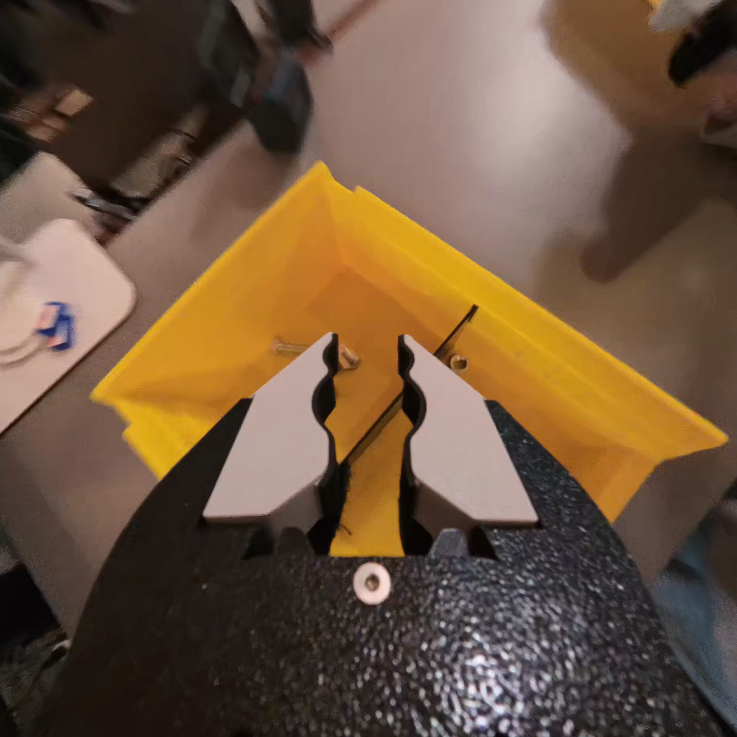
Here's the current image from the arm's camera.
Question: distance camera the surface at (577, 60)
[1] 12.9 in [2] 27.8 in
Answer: 1

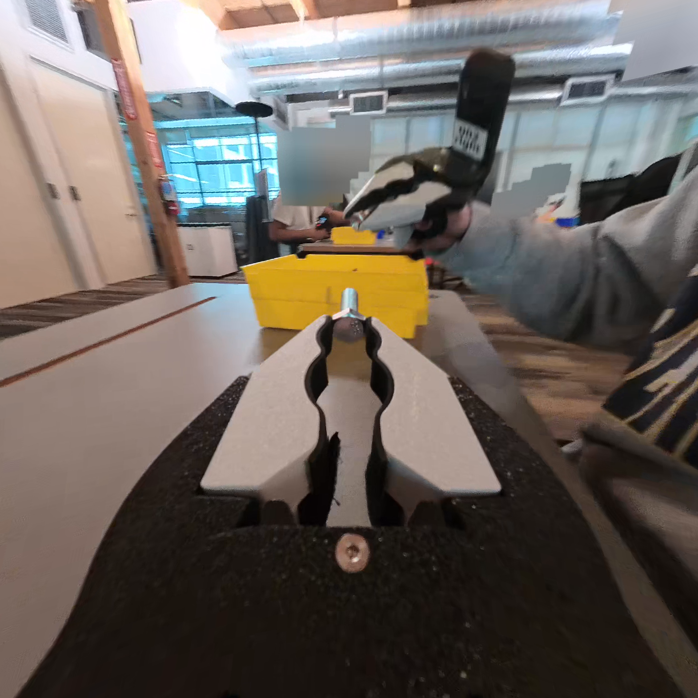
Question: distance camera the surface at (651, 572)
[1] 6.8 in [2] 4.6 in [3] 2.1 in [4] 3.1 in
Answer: 1

